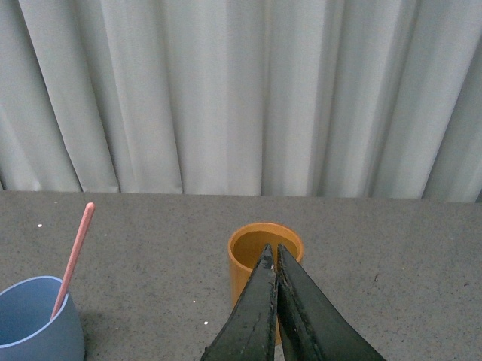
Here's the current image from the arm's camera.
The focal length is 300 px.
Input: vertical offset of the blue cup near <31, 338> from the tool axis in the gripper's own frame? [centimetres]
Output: 16.6 cm down.
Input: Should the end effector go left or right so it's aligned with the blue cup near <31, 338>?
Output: Left.
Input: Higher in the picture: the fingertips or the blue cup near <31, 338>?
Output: The fingertips.
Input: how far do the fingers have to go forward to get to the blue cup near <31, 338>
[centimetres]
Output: 7.4 cm.
